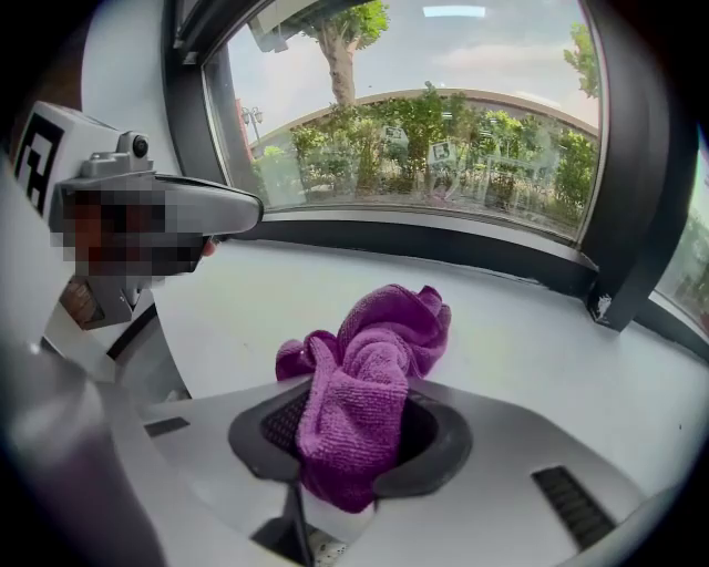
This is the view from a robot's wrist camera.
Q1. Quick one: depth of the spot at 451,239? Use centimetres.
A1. 19.3cm

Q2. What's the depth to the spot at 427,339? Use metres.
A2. 0.121m

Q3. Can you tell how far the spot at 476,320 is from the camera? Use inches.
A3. 5.7in

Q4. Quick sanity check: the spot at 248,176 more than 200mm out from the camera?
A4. yes

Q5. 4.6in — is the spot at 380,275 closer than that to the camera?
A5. no

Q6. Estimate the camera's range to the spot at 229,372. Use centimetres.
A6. 13.8cm

